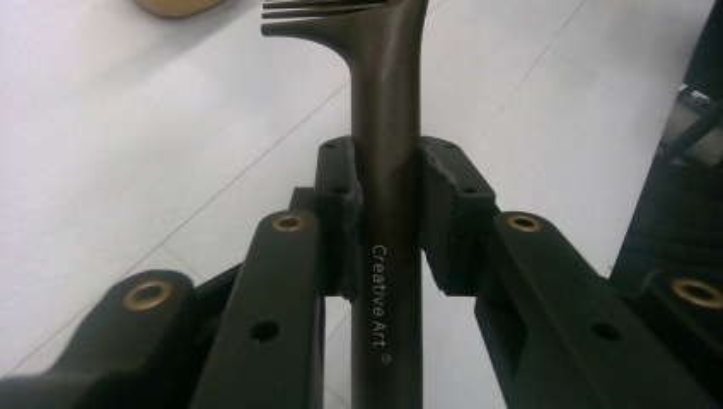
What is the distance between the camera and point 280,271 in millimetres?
63

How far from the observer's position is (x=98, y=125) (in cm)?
20.1

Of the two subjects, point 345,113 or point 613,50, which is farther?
point 613,50

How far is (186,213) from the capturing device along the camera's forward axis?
0.617 feet

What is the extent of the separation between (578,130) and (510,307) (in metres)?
0.24

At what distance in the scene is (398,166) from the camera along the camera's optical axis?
98mm

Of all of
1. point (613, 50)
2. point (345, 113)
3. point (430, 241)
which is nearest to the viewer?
point (430, 241)

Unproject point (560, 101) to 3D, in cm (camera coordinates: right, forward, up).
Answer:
(15.0, 27.4, 7.7)

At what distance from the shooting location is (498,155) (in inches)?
9.43

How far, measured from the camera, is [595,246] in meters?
0.22

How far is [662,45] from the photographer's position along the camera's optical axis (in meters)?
0.33

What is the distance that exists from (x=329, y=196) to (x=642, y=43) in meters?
0.38

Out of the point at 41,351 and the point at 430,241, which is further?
the point at 41,351

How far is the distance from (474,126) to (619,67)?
0.16 m

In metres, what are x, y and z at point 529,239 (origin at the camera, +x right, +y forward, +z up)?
(0.033, 0.072, -0.007)

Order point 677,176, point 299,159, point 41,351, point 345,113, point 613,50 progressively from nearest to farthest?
1. point 41,351
2. point 299,159
3. point 345,113
4. point 677,176
5. point 613,50

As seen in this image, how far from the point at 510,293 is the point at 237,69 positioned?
0.735 ft

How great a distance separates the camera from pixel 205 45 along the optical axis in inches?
9.41

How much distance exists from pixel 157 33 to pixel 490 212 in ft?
0.82

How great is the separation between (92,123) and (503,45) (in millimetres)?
288

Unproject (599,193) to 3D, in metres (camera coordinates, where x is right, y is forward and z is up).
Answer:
(0.157, 0.241, 0.007)

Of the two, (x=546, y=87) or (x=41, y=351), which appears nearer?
(x=41, y=351)

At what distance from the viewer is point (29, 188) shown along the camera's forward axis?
18.1cm
